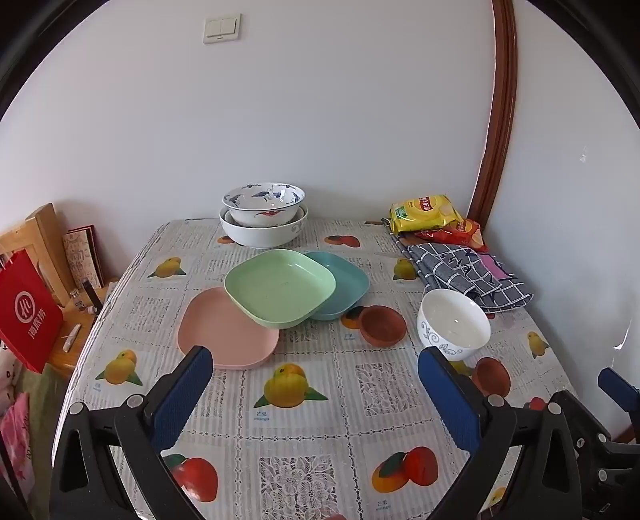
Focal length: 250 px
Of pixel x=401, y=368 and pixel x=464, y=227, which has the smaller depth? pixel x=401, y=368
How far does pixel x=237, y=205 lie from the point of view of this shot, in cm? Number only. 54.2
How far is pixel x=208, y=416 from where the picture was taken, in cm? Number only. 23.7
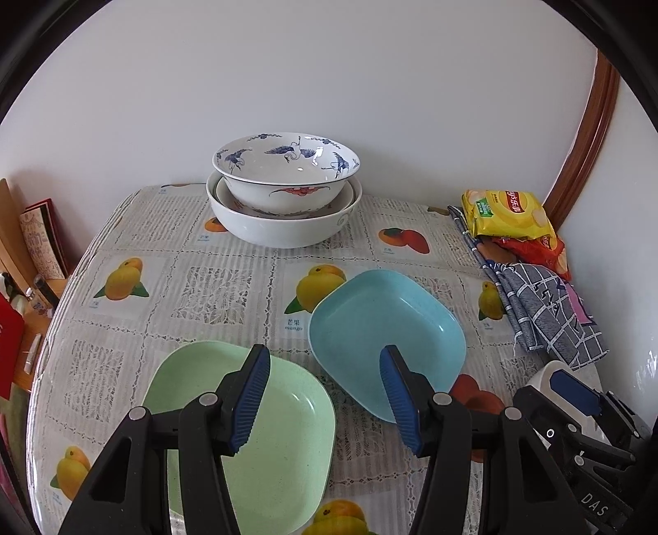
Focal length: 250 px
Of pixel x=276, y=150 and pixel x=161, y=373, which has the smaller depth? pixel x=161, y=373
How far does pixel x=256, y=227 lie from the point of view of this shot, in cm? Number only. 24.6
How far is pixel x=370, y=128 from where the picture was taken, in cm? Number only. 35.6
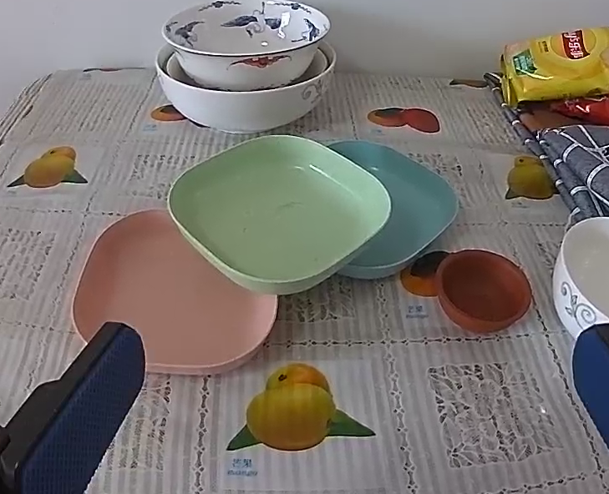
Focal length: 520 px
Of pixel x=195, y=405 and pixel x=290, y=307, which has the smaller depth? pixel x=195, y=405
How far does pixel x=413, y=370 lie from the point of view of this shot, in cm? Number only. 33.8
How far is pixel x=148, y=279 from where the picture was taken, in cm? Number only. 37.6
